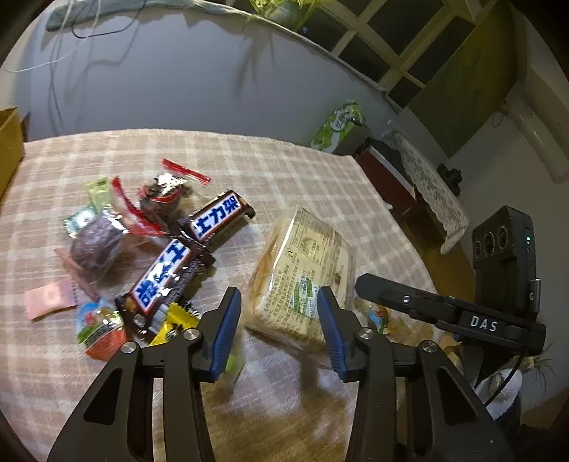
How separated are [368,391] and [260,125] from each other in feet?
2.752

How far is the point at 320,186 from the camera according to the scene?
1.029 feet

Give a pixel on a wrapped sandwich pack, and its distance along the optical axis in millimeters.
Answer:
(306, 270), 164 millimeters

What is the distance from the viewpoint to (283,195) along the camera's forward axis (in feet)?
0.857

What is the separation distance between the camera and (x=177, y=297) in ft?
0.413

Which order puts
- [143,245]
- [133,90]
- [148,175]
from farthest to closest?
[133,90]
[148,175]
[143,245]

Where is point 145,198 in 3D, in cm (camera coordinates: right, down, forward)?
(-10.0, -2.8, 13.9)

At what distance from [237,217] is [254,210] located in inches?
1.59

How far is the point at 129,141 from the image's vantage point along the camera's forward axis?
19.0 centimetres

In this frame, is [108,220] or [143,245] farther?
[143,245]

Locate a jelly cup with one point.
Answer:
[100,327]

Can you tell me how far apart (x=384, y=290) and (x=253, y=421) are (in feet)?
0.423

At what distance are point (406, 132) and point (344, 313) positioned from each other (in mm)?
1375

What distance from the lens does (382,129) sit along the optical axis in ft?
3.317

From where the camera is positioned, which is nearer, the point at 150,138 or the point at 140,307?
the point at 140,307

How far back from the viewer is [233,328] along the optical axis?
95mm

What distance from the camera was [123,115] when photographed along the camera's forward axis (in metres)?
0.456

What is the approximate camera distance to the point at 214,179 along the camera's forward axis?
0.728 ft

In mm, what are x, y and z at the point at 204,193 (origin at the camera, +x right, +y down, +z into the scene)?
(-75, -42, 205)

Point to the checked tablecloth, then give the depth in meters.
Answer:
(302, 167), 0.322 meters
